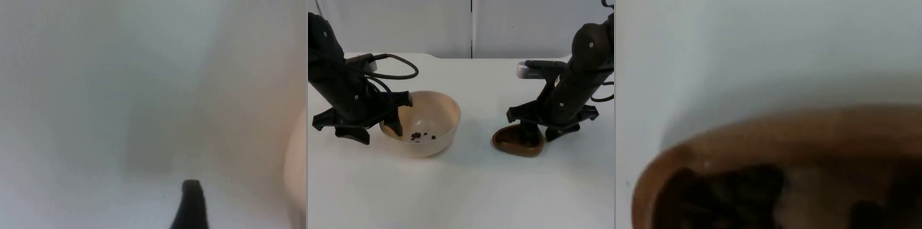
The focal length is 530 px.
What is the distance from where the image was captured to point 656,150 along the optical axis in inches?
5.36

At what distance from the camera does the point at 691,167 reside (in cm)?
13.4

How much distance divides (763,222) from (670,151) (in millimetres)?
30

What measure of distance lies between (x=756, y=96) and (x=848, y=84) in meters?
0.022

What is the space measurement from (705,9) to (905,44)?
0.048 meters

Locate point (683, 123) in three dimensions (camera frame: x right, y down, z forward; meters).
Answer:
(-0.021, 0.002, 0.133)

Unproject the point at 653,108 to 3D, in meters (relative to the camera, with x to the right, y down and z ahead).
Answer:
(-0.029, -0.001, 0.135)

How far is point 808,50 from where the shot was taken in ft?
0.404

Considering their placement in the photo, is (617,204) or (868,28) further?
(617,204)

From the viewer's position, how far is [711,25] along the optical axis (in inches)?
5.03

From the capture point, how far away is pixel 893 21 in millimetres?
117

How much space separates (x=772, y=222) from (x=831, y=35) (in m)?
0.051

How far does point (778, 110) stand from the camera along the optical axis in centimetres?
12.7

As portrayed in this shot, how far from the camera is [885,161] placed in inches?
4.90

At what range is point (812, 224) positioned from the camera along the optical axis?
13.4cm

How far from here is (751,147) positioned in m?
0.128

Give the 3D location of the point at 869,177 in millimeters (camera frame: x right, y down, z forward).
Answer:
(24, 15, 127)
